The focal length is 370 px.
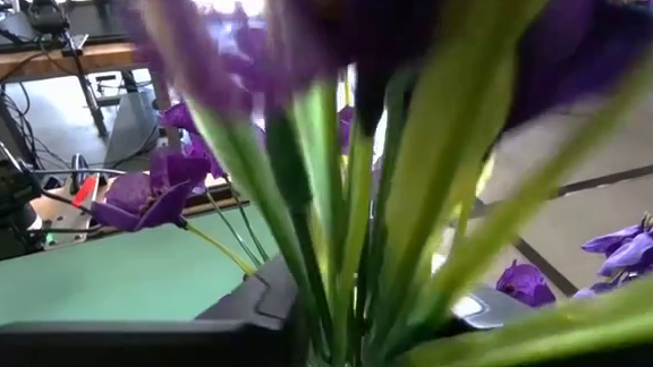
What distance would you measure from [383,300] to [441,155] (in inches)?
1.22

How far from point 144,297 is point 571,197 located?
2.140 metres

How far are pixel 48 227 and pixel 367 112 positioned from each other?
603 millimetres

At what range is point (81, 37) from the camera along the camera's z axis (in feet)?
4.271

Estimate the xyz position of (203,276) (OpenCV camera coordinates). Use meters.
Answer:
(-0.160, 0.122, 0.476)

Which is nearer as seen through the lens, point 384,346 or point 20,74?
point 384,346

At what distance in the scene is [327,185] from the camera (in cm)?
6.8

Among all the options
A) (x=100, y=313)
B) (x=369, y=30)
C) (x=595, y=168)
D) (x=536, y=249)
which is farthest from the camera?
(x=595, y=168)

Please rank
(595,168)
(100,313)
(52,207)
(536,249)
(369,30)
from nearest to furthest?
1. (369,30)
2. (100,313)
3. (52,207)
4. (536,249)
5. (595,168)

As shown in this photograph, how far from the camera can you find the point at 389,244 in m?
0.069

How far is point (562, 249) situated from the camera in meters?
1.647

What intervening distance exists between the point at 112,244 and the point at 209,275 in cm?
16.1

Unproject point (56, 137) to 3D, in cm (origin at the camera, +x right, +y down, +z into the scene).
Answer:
(-156.4, -26.5, 208.7)

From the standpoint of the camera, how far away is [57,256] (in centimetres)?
49.5

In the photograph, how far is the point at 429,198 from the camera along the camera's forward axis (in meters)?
0.062

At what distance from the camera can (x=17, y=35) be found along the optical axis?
1.300 meters

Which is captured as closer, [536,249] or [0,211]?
[0,211]

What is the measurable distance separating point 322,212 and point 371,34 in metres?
0.033

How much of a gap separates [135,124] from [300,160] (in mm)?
2421

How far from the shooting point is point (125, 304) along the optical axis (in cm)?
44.0

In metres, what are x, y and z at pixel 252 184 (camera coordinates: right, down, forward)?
(-0.013, 0.000, 0.064)

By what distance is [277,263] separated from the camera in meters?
0.079
